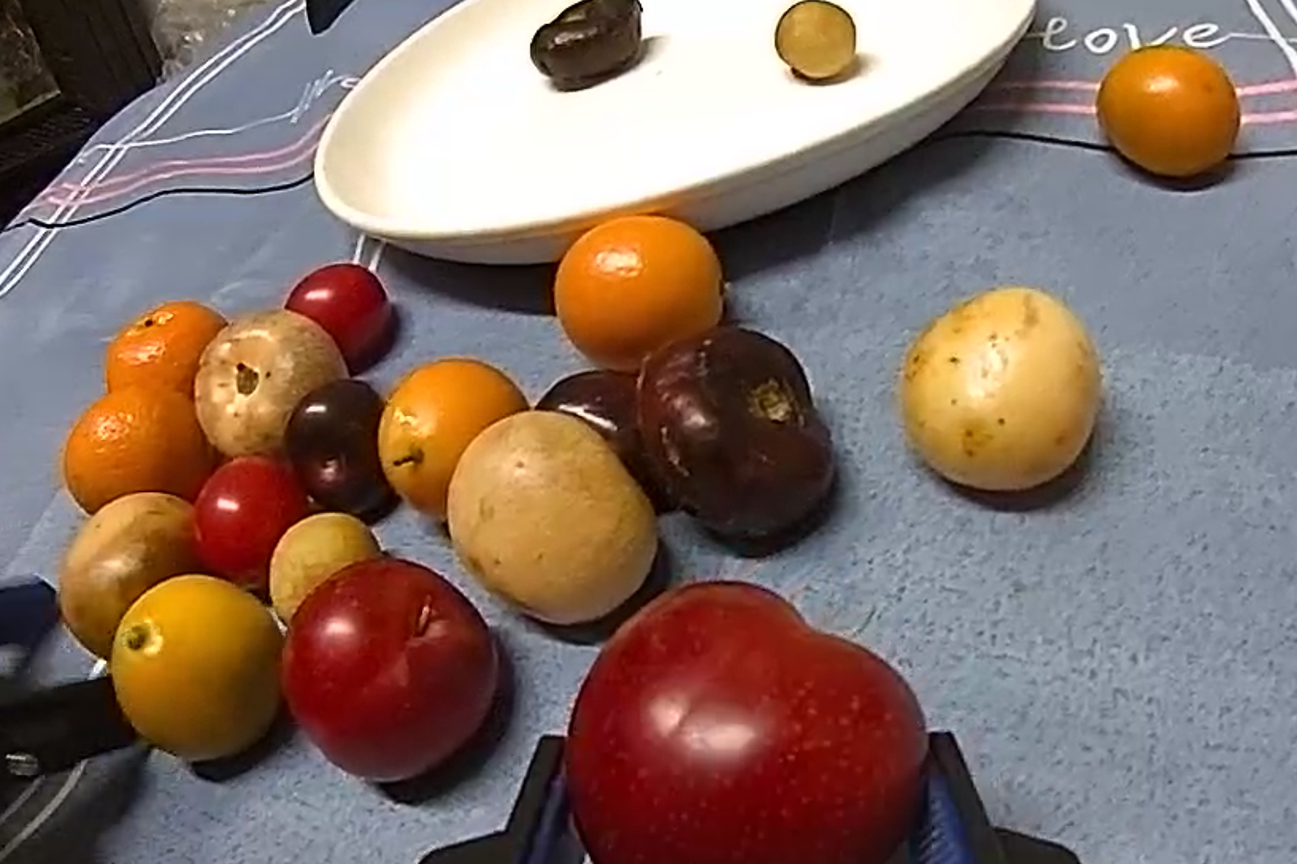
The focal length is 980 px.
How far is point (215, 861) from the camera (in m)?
0.166
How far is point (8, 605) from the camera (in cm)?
21.2
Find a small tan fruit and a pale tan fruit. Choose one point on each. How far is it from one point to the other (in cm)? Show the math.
Small tan fruit: pixel (818, 40), depth ~ 28.6 cm
Pale tan fruit: pixel (999, 388), depth ~ 16.4 cm
Offset in the image plane ~ 13.2 cm
Depth offset = 28.6 - 16.4 = 12.2 cm
Total distance = sqrt(offset in the image plane**2 + depth offset**2) = sqrt(13.2**2 + 12.2**2) = 18.0 cm
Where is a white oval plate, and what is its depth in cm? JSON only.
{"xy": [926, 100], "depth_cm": 22.8}
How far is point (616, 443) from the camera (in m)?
0.186
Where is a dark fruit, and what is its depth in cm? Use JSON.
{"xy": [591, 40], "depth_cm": 32.7}
